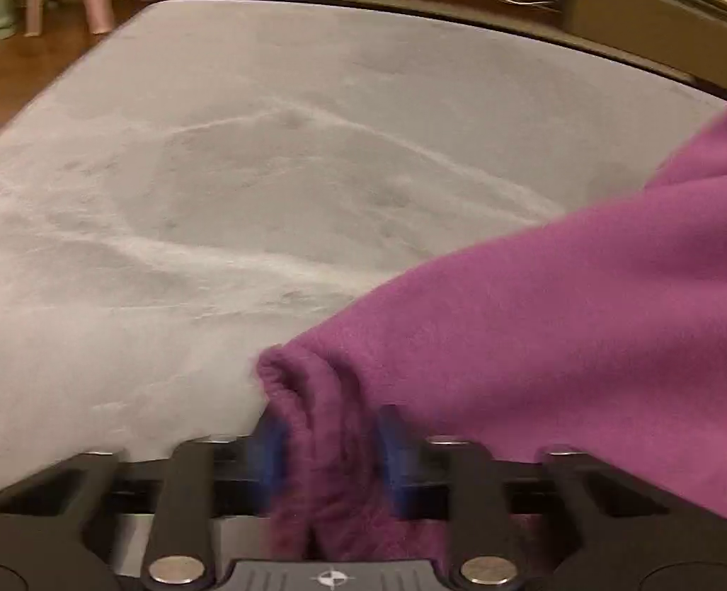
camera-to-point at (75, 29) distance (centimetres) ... 149.6
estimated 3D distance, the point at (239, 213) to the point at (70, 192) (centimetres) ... 9.3
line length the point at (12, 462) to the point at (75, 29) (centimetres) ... 190.0
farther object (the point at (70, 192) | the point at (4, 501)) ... point at (70, 192)
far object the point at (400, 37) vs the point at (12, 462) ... point at (400, 37)
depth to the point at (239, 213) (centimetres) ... 23.7
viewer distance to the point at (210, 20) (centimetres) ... 40.9
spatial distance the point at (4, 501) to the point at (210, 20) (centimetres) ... 44.7
